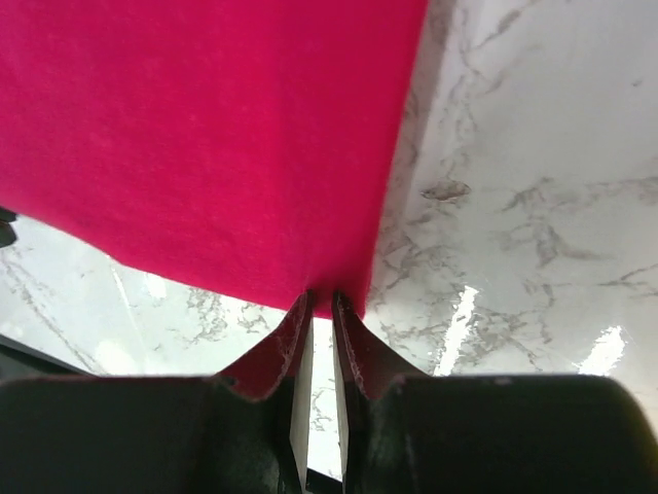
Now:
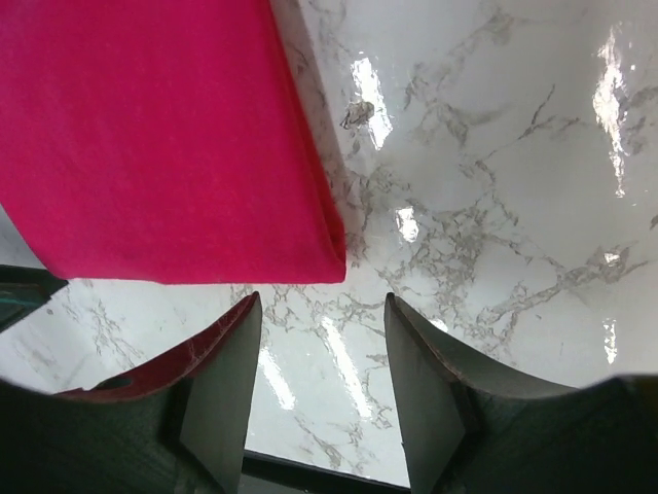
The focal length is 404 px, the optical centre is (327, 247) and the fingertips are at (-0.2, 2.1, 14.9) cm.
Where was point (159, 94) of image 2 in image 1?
[198, 63]
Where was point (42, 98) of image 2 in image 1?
out of view
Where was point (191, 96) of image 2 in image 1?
[249, 90]
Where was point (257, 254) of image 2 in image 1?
[273, 281]
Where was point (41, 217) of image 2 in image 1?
out of view
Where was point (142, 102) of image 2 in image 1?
[163, 57]
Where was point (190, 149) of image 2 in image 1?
[219, 148]
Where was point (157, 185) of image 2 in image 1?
[150, 163]
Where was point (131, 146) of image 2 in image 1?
[124, 102]
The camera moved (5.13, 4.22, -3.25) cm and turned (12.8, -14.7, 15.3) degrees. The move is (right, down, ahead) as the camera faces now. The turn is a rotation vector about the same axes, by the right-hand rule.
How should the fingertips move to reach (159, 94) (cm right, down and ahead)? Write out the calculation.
Match in image 1: (198, 63)
Lens distortion: small
Without the rotation = (198, 63) rotated by (-12.8, 14.7, -15.3) degrees = (282, 192)
Disparity in x = 282 − 159 = 123 px
Pixels from centre = 282 − 327 = -45 px
Depth = (focal length × move right − pixels from centre × move ahead) ÷ disparity = (404 × 5.13 − (-45) × (-3.25)) ÷ 123 = (2072.52 − 146.25) ÷ 123 = 1926.27 ÷ 123 = 15.7 cm
Right of the camera = (x − centre x) × depth ÷ focal length = (159 − 327) × 15.7 ÷ 404 = -6.5 cm
Down from the camera = (y − centre y) × depth ÷ focal length = (94 − 247) × 15.7 ÷ 404 = -5.9 cm
From the fingertips = (right, down, depth) − fingertips = (-6.5, -5.9, 15.7) − (-0.2, 2.1, 14.9) = (-6.3, -8.0, 0.8) cm
Is that point where the fingertips would close? no
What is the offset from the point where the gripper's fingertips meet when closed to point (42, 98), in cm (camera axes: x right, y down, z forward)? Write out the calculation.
Match in image 1: out of view, so can't triangulate
Estimated depth ≈ 18.3 cm
Right of the camera ≈ -13.1 cm
Down from the camera ≈ -6.9 cm
From the fingertips = (right, down, depth) − fingertips = (-13.1, -6.9, 18.3) − (-0.2, 2.1, 14.9) = (-12.9, -9.0, 3.4) cm
Is that point where the fingertips would close? no
